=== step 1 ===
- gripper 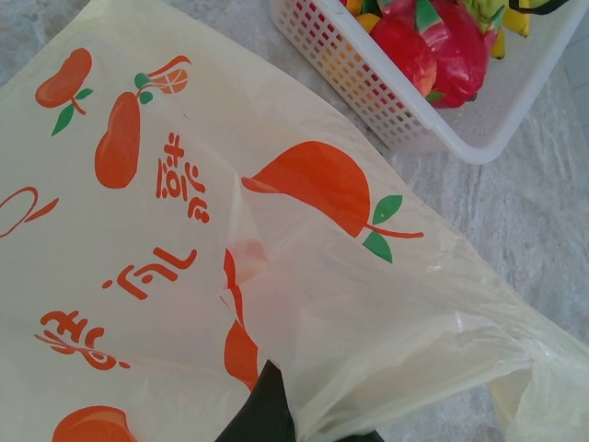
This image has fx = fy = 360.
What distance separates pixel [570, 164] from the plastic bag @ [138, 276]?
The plastic bag @ [138, 276] lies at a distance from pixel [570, 164] of about 57.7 centimeters.

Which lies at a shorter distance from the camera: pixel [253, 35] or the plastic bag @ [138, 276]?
The nearer to the camera, of pixel [253, 35] and the plastic bag @ [138, 276], is the plastic bag @ [138, 276].

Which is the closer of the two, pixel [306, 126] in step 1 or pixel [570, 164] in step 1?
Pixel [306, 126] in step 1 and pixel [570, 164] in step 1 differ in depth, and the closer of them is pixel [306, 126] in step 1.

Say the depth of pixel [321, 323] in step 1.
In camera coordinates, pixel [321, 323] in step 1 has a depth of 8.7 centimeters.

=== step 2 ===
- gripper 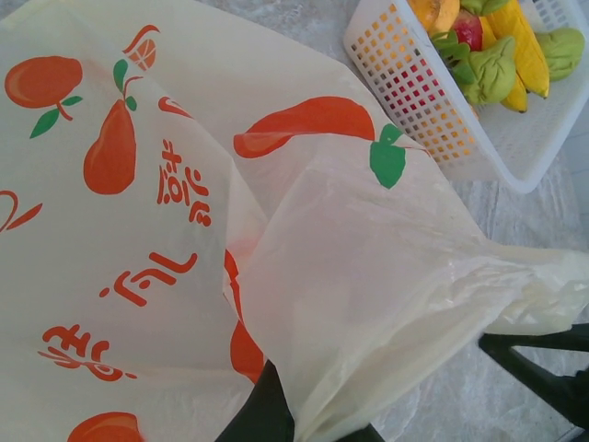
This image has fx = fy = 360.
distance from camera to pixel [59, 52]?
The image puts pixel [59, 52] at a depth of 23.9 centimeters.

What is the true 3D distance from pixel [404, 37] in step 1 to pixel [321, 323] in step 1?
A string stretched from pixel [404, 37] in step 1 to pixel [321, 323] in step 1 would measure 27.7 centimeters.

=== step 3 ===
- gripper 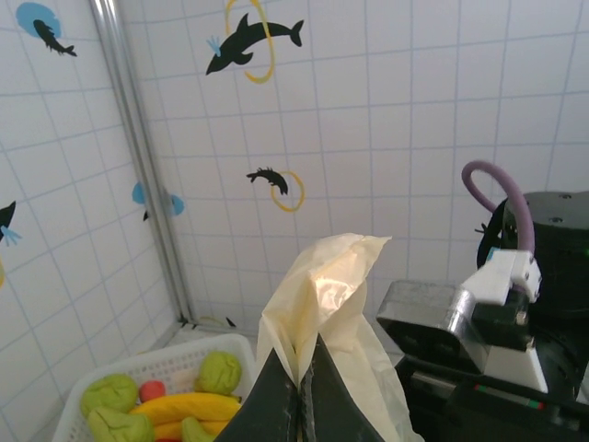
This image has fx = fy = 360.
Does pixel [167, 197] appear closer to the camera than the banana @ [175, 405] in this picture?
no

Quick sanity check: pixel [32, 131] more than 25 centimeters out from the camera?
yes

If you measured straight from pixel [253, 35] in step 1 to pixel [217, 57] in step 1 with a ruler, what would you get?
The real-world distance between pixel [253, 35] in step 1 and pixel [217, 57] in step 1 is approximately 16.8 centimeters.

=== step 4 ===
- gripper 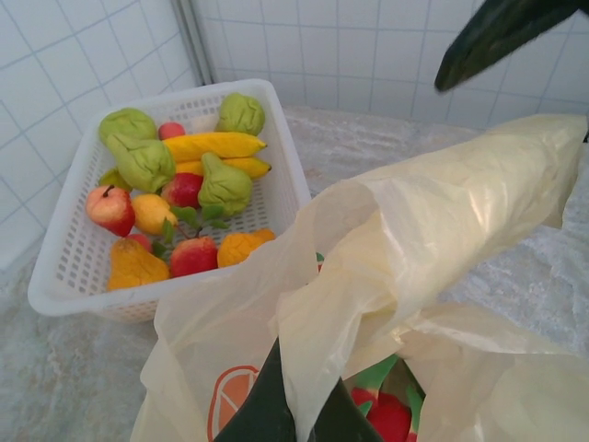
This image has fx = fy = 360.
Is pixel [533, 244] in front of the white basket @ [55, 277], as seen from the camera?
no

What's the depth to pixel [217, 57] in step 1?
Measured from the camera, pixel [217, 57] in step 1 is 19.9 centimeters away.

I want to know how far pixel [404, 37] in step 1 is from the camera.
The depth of pixel [404, 37] in step 1 is 28.7 centimeters.

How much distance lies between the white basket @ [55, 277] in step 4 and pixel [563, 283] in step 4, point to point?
The Euclidean distance from the white basket @ [55, 277] in step 4 to pixel [563, 283] in step 4 measures 51.3 centimeters.

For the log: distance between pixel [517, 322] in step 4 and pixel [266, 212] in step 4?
Between pixel [517, 322] in step 4 and pixel [266, 212] in step 4, the distance is 31.1 centimeters.

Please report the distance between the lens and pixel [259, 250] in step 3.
Pixel [259, 250] in step 3 appears at a camera distance of 75.6 centimeters.

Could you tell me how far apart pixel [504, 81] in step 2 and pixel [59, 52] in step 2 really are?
The segment joining pixel [504, 81] in step 2 and pixel [59, 52] in step 2 has a length of 44.7 centimeters.

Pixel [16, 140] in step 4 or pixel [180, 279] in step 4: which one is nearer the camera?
Looking at pixel [16, 140] in step 4 and pixel [180, 279] in step 4, the camera sits closer to pixel [180, 279] in step 4.

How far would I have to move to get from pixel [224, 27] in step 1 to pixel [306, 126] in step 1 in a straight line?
A straight line from pixel [224, 27] in step 1 to pixel [306, 126] in step 1 would be 22.6 centimeters long.

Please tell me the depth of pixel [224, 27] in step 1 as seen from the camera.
The depth of pixel [224, 27] in step 1 is 33.3 centimeters.

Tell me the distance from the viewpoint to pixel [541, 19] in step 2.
Relative to the camera, pixel [541, 19] in step 2 sits at a depth of 49.3 centimeters.

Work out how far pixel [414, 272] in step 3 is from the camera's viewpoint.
The distance between the lens and pixel [414, 272] in step 3 is 67.8 centimeters.

